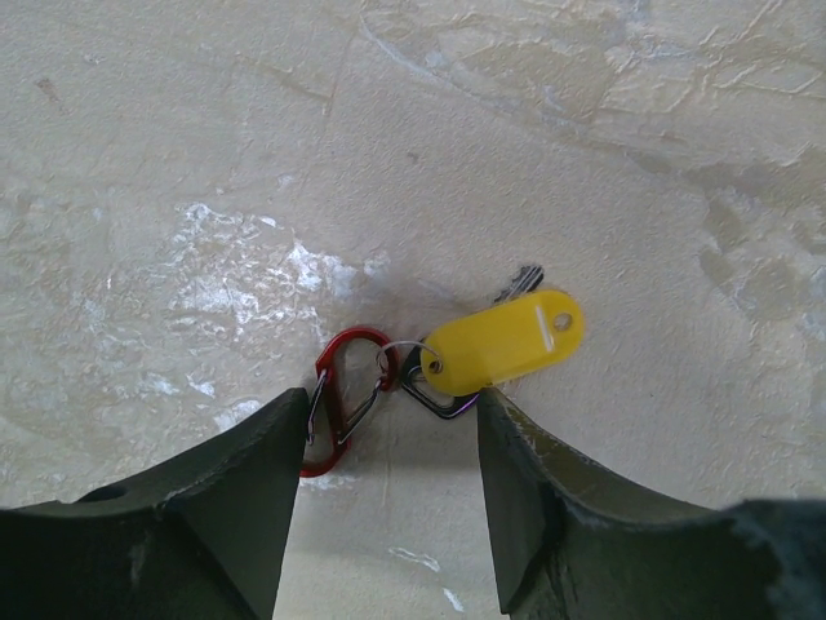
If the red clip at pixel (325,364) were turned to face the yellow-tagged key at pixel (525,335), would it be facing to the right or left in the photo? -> right
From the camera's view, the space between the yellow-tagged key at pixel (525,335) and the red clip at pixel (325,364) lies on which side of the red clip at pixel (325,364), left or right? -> right
